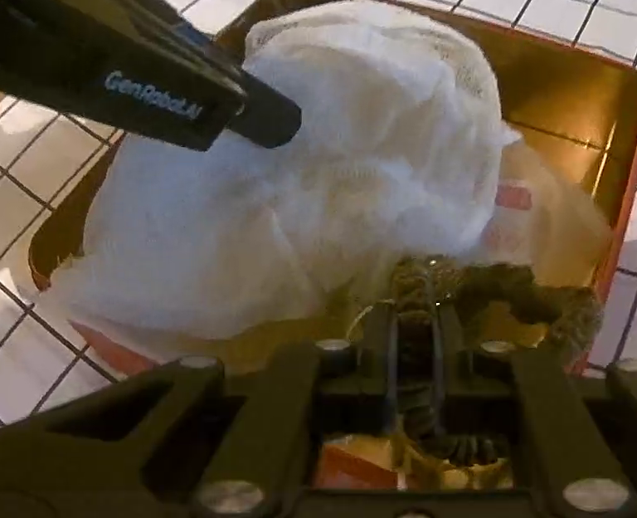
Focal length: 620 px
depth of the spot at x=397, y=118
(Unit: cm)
Close to 17.9 centimeters.
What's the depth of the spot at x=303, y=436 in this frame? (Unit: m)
The spot at x=303, y=436 sits about 0.075 meters away.
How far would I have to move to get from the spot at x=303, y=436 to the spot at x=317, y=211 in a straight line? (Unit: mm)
Around 108 millimeters.
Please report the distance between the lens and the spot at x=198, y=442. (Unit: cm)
Estimated at 7.8 centimeters.
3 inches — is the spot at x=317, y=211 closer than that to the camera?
No.
